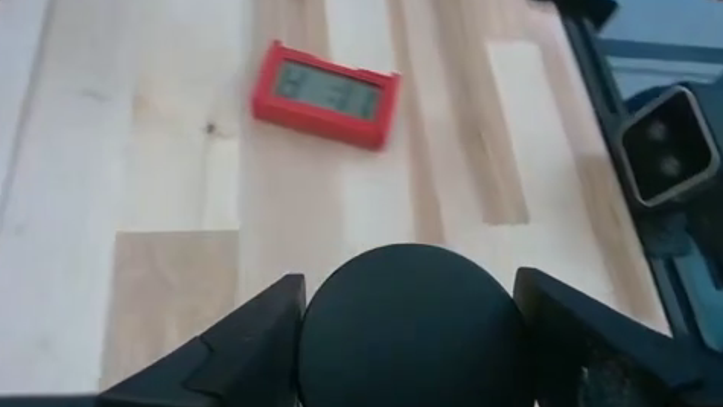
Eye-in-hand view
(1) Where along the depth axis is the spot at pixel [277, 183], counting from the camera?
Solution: 21.6 centimeters
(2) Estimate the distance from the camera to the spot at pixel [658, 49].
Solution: 158.0 centimeters
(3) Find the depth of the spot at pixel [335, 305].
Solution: 9.2 centimeters
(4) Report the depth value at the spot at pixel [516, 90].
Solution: 26.2 centimeters
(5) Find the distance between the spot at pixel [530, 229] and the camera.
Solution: 22.6 centimeters
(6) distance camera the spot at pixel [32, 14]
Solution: 23.2 centimeters
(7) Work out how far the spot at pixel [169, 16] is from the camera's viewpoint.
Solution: 24.5 centimeters
